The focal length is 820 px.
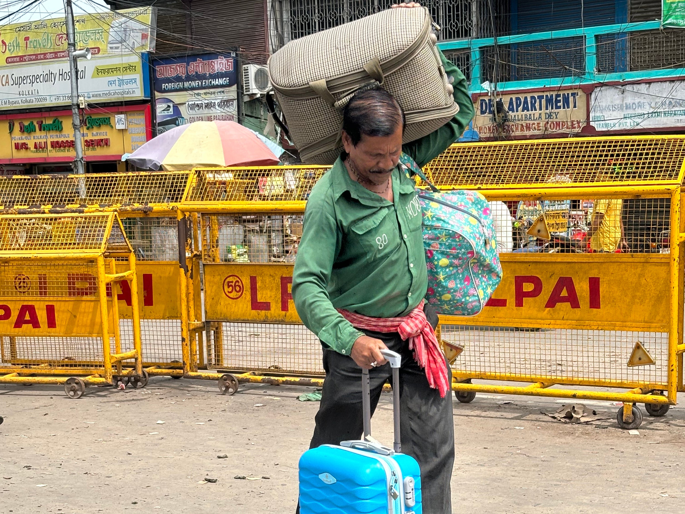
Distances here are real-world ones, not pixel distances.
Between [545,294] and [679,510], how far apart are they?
2.09m

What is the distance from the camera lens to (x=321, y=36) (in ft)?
9.94

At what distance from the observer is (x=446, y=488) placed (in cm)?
295

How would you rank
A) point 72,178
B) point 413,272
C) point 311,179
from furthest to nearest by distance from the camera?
point 72,178, point 311,179, point 413,272

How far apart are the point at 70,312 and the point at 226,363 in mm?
1611

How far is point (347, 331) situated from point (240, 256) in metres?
4.38

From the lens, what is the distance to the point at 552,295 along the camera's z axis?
578 centimetres

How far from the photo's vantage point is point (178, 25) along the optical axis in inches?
906

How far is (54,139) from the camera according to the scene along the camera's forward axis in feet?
79.0

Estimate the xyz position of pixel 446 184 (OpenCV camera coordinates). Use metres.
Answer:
(0.84, -0.58, 6.61)

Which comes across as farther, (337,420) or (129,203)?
(129,203)

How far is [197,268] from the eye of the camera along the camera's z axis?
6988mm

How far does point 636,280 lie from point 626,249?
0.26 metres

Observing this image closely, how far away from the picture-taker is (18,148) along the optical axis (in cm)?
2475

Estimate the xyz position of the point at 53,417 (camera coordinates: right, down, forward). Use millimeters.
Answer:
(-2209, 1221, 6262)

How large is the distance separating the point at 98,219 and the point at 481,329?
3.40m

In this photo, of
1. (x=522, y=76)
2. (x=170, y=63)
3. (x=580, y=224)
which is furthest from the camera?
(x=170, y=63)

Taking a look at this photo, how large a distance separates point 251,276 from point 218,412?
1153 mm

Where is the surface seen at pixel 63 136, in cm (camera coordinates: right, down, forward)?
(-817, -352, 2398)

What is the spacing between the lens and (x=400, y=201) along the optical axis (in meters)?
2.96

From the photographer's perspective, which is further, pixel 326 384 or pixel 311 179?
pixel 311 179

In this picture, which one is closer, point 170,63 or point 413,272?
point 413,272

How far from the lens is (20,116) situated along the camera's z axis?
80.9 feet
